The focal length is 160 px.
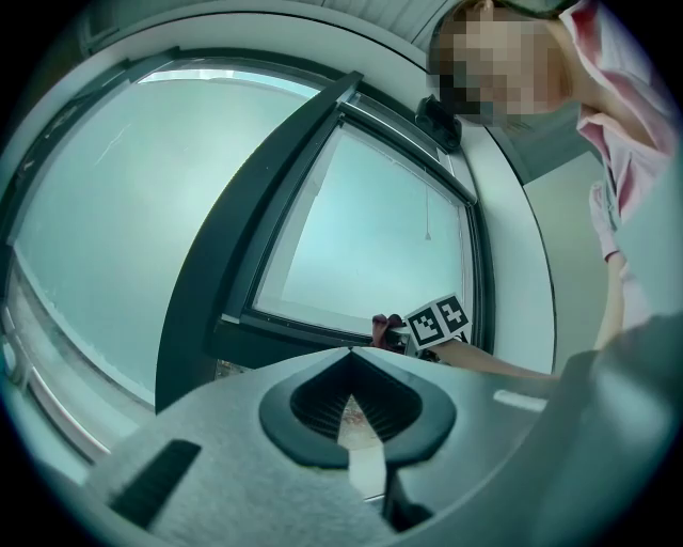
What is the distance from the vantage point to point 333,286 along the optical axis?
410 mm

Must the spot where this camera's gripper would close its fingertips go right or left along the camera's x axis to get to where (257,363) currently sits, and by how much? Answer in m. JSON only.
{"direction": "left", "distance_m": 0.170}

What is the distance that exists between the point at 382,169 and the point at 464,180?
0.68m

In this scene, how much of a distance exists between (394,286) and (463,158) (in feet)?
3.81

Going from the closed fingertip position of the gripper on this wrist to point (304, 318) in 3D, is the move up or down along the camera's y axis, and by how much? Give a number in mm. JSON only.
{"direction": "down", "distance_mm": 58}

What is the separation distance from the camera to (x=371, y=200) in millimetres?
528

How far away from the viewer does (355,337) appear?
340 millimetres

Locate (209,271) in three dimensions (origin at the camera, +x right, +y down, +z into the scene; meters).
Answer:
(-0.218, 0.000, 0.213)

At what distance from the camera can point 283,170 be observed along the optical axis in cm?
31.5

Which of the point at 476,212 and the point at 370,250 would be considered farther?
the point at 476,212

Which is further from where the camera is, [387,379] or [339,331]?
[339,331]

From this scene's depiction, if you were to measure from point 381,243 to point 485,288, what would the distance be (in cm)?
52.7

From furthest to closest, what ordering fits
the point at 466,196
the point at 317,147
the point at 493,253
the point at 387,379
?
the point at 466,196 > the point at 493,253 > the point at 317,147 > the point at 387,379

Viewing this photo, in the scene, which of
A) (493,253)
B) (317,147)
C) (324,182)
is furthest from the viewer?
(493,253)

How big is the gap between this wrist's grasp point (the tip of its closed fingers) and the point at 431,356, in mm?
227

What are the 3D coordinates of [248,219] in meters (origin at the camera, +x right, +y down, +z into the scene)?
(-0.174, -0.093, 0.253)

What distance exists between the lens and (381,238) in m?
0.51

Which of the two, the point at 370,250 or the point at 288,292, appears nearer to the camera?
the point at 288,292

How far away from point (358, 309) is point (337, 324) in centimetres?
6.8

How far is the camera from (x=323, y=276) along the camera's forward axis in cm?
40.7

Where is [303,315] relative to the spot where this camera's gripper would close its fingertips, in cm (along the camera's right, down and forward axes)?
(-10.9, 5.0, 25.7)

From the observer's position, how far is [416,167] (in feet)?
2.04

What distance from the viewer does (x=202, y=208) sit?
0.951 feet

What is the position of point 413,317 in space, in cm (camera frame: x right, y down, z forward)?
(11.3, 7.8, 25.8)

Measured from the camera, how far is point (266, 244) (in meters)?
0.29

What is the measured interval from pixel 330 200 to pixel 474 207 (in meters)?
0.80

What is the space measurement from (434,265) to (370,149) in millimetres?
561
